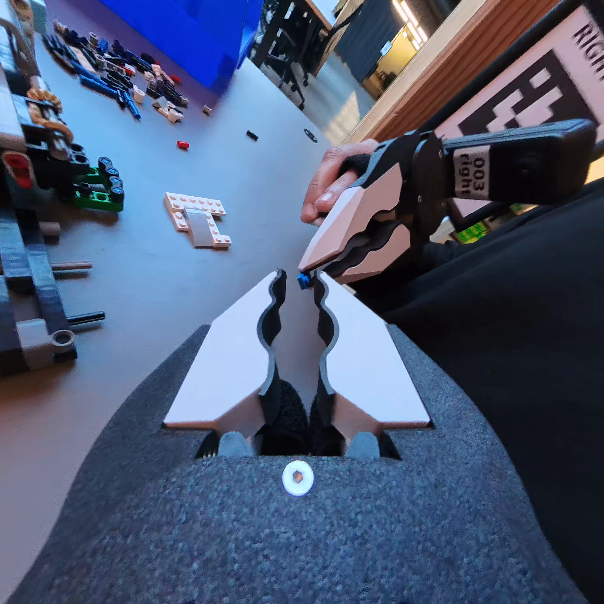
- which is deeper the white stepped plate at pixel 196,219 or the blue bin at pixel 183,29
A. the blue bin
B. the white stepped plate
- A. the blue bin
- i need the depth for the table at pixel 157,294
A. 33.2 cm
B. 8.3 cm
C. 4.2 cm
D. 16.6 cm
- D. 16.6 cm
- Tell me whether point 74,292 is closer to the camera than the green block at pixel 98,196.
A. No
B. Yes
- B. Yes
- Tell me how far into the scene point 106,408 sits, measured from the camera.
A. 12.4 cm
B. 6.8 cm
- A. 12.4 cm
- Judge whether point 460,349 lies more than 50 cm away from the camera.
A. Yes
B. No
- B. No
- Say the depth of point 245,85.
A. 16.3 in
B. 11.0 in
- A. 16.3 in
